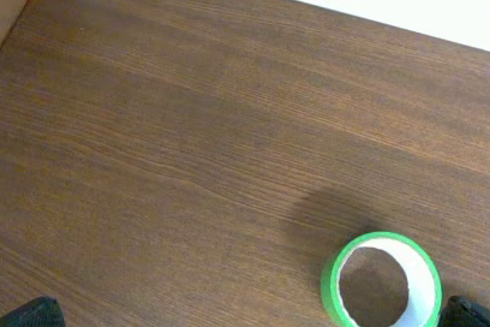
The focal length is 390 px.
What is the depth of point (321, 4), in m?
0.457
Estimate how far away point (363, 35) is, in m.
0.446
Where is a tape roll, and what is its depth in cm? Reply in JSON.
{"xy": [417, 320], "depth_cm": 32.0}
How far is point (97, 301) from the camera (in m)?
0.359
